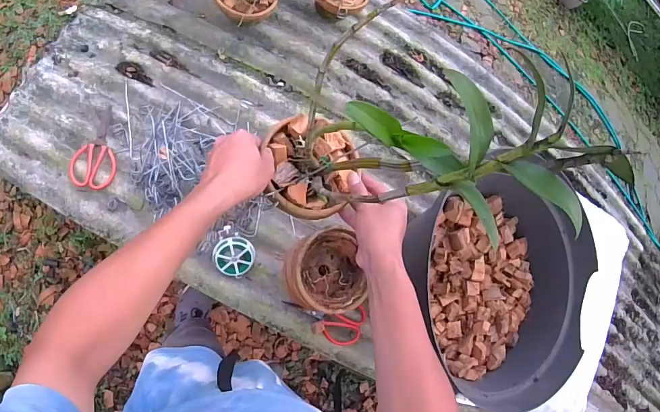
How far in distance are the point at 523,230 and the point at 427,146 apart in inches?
25.19

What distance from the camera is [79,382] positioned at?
280 mm

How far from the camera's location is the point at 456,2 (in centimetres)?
188.8

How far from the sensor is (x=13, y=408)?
21.1 centimetres

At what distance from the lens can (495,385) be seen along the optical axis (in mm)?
729

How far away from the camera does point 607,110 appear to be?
80.38 inches

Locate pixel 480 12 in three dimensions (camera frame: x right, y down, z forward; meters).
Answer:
(0.846, -1.003, 1.937)

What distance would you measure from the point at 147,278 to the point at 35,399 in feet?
0.536

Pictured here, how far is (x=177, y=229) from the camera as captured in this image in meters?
0.394

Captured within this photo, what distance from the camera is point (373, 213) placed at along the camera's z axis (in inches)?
20.54

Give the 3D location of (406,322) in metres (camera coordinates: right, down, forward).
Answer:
(0.091, 0.130, 0.459)

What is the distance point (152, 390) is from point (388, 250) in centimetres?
37.3

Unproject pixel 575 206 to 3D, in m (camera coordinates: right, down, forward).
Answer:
(0.209, -0.003, 0.304)

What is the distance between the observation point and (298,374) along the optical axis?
1.383 meters

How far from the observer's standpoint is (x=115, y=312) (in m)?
0.328

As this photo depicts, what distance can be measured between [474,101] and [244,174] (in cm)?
26.4
